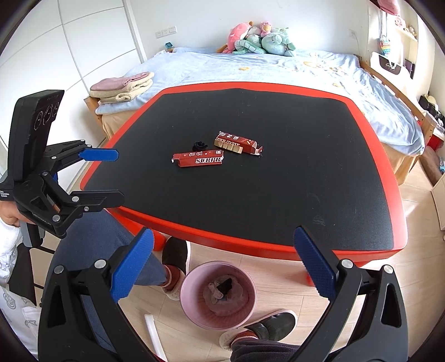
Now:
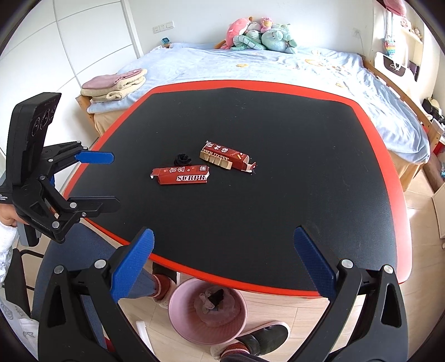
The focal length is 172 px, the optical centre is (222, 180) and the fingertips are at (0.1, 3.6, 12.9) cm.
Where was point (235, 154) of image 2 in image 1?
[245, 140]
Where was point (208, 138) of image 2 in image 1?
[220, 129]
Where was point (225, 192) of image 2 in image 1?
[238, 171]
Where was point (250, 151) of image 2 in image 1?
[257, 139]
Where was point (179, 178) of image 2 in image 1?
[198, 160]
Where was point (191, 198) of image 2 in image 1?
[209, 176]
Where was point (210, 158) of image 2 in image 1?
[224, 145]
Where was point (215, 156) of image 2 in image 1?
[228, 143]
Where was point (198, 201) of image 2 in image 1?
[215, 179]
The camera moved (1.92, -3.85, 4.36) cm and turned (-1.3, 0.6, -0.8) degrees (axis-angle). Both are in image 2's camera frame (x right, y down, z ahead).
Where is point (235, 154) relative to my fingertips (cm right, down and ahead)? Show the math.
Match in image 1: (245, 140)
Lens distortion: small
With the camera's turn undone = (245, 140) rotated by (1.3, -0.6, 0.8) degrees = (244, 136)
Disparity in y = 136 - 154 = -18 px
Pixels from centre = 136 - 180 = -44 px
Depth = (focal length · move down - pixels from centre · move ahead) / disparity = (172 · (-3.85) - (-44) · 4.36) / (-18) = (-662.2 - (-191.84)) / (-18) = -470.36 / (-18) = 26.1 cm
Right of the camera ≈ 2.0 cm
Down from the camera ≈ -4.1 cm
From the fingertips = (right, down, depth) - fingertips = (2.0, -4.1, 26.1) - (0.1, 3.6, 12.9) = (1.9, -7.7, 13.2) cm
Between the fingers? no
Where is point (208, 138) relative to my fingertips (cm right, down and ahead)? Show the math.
Match in image 1: (220, 129)
Lens distortion: too large to triangulate
Depth ≈ 31.5 cm
Right of the camera ≈ -2.6 cm
Down from the camera ≈ -7.9 cm
From the fingertips = (right, down, depth) - fingertips = (-2.6, -7.9, 31.5) - (0.1, 3.6, 12.9) = (-2.7, -11.5, 18.6) cm
Between the fingers? no
